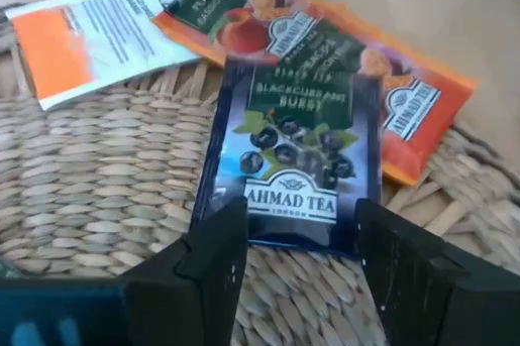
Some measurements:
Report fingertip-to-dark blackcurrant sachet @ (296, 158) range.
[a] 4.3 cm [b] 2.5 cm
b
